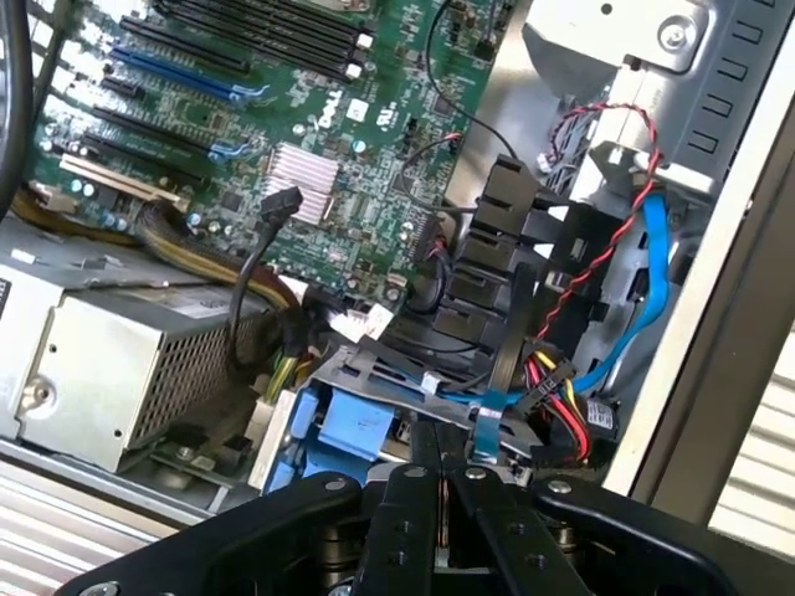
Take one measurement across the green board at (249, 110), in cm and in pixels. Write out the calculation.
Actual size ≈ 25.0 cm
Endpoints: (60, 58), (405, 153)
Size in the image = sqrt((405 - 60)^2 + (153 - 58)^2) = 358 px
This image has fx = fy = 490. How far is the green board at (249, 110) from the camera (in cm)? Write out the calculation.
Depth = focal length * actual size / size in the image = 490 * 25.0 / 358 = 34.2 cm
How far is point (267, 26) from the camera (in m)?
0.330
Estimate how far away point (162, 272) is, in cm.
29.2
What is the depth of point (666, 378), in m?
0.183
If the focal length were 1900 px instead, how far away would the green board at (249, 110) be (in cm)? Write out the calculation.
Depth = focal length * actual size / size in the image = 1900 * 25.0 / 358 = 132.7 cm
